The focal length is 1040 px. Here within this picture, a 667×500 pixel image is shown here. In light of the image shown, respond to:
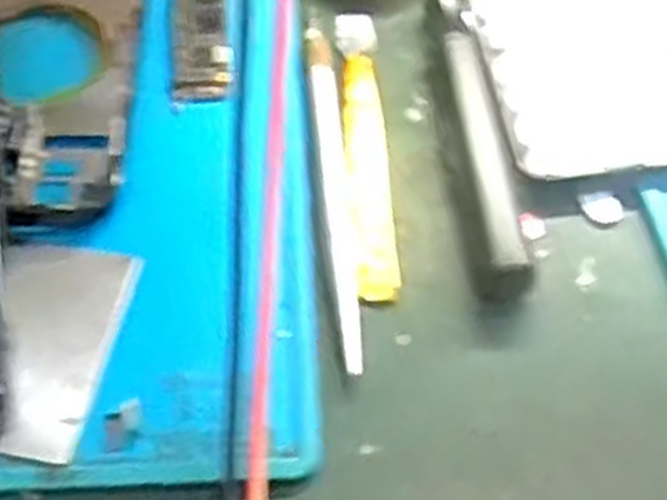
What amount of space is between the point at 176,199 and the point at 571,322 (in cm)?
12.3

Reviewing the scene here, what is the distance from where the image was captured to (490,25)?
14.20 inches

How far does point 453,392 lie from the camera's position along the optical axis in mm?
287

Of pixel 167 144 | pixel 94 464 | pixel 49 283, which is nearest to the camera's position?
pixel 94 464

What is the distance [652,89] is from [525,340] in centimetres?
10.3

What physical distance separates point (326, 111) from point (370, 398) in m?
0.10

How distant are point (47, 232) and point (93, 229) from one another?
0.01 meters

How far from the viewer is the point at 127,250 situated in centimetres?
30.7

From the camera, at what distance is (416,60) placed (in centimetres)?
36.1

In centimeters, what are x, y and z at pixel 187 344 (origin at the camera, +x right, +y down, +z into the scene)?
(-4.1, 2.6, 28.8)

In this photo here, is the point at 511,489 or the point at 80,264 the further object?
the point at 80,264

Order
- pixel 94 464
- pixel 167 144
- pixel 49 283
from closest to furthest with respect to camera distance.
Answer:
1. pixel 94 464
2. pixel 49 283
3. pixel 167 144

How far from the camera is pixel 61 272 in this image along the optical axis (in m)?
0.30

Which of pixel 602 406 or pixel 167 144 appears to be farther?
pixel 167 144

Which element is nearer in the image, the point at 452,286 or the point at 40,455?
the point at 40,455

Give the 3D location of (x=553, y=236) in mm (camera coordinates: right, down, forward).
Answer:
(67, -4, 319)

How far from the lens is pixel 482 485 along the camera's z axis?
0.890 ft

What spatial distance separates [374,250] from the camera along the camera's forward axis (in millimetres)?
308

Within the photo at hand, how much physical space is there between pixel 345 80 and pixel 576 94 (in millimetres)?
76

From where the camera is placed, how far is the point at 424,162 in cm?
33.7

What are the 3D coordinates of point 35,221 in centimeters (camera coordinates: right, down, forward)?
(-9.1, -0.9, 31.0)

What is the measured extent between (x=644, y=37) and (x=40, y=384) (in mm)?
229

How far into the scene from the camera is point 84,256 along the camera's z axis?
0.31 m
